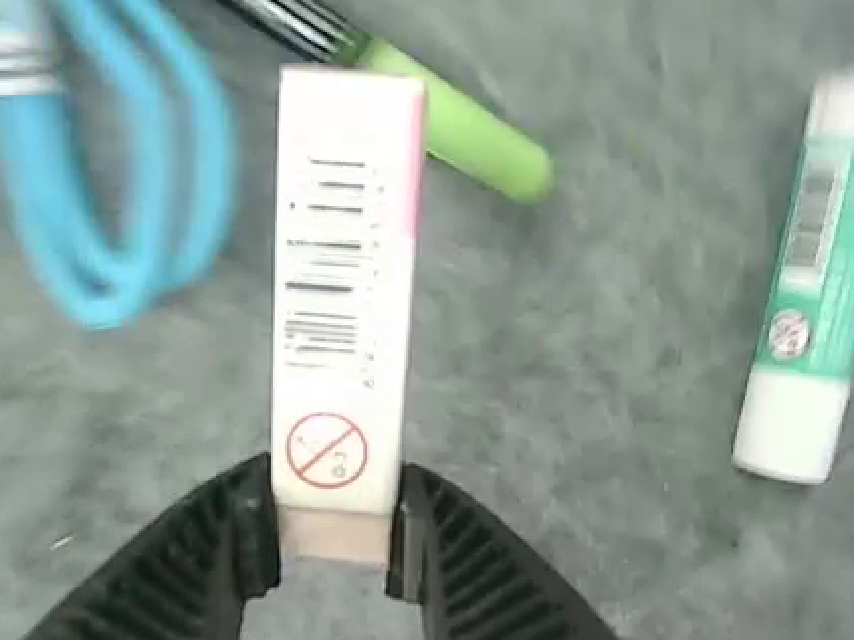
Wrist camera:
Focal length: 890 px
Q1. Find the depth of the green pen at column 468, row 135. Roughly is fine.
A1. The depth is 18 cm.

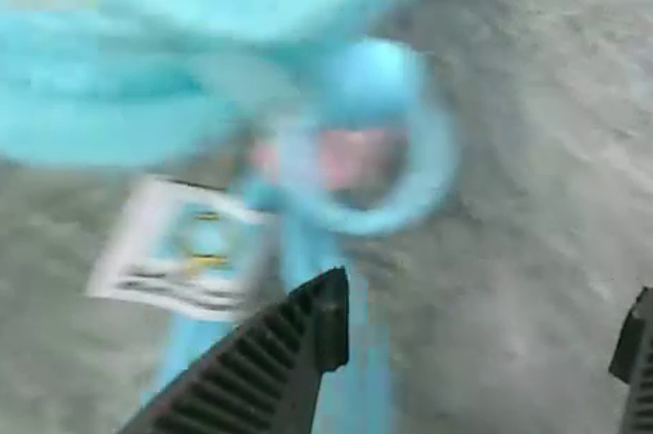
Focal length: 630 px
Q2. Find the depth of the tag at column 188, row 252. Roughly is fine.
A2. The depth is 17 cm.

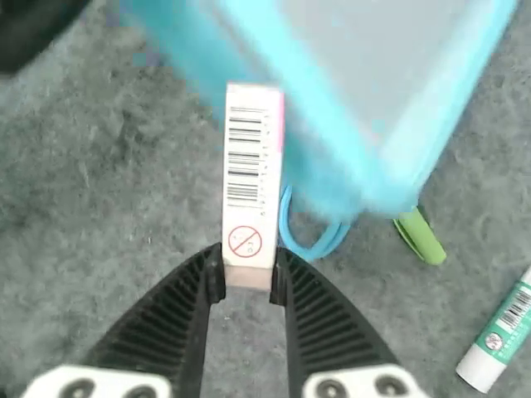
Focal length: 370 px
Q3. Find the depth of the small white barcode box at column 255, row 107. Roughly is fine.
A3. The depth is 11 cm.

